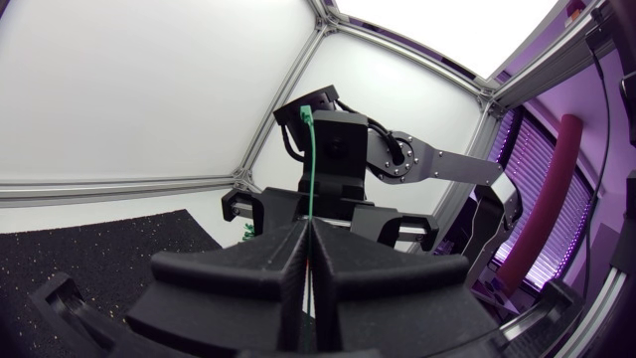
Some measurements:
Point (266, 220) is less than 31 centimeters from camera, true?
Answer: Yep.
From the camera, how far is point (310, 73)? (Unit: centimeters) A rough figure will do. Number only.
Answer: 83
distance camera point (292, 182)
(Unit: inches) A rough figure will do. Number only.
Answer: 33
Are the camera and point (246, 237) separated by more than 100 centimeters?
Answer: Nope.
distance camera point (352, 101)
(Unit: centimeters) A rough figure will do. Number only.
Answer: 78
